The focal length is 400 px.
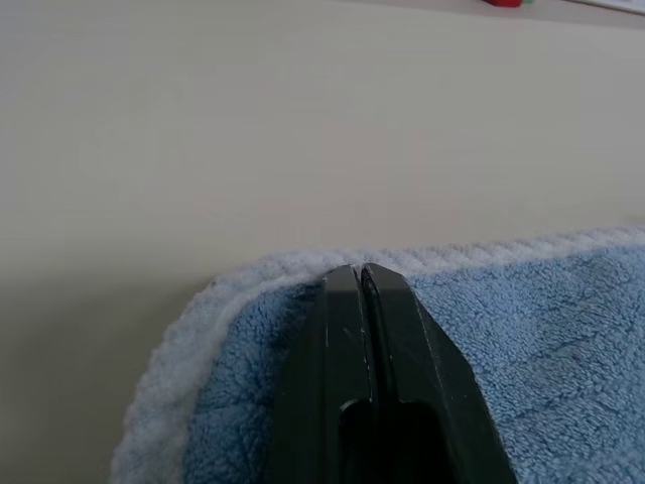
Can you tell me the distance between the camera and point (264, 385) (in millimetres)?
77

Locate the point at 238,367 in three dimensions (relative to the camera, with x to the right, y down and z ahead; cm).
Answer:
(-1.7, 2.4, 7.8)

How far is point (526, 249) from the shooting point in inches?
4.48

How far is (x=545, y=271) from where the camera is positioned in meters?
0.110

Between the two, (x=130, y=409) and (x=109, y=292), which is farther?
(x=109, y=292)

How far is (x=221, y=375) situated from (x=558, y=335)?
83mm

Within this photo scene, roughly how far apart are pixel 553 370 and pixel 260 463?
71mm

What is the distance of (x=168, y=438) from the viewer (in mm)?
70

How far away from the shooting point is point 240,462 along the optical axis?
0.068 metres

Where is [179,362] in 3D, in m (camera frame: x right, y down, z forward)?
(-0.028, 0.023, 0.077)

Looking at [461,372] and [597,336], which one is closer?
[461,372]

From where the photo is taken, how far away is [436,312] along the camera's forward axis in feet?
0.318

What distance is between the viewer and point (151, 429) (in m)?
0.070

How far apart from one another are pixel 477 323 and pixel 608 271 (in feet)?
0.158

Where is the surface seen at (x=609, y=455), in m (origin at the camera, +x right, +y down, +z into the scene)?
(0.060, 0.045, 0.083)

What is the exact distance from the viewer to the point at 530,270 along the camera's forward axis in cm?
10.9

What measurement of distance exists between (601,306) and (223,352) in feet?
0.323

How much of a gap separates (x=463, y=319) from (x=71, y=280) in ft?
0.315

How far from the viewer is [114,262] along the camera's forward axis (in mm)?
100

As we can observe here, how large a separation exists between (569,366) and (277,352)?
0.229ft
